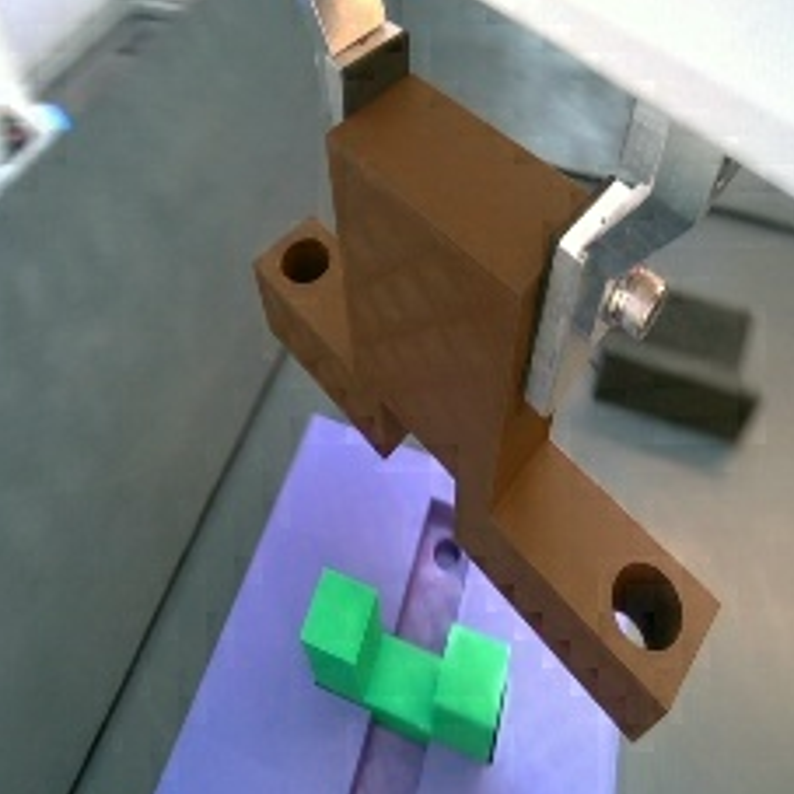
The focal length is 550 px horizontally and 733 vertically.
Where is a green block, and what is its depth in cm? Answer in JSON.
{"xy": [473, 683], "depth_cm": 26.0}
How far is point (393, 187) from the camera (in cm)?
13.6
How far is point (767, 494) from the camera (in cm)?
42.5
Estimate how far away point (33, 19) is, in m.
0.787
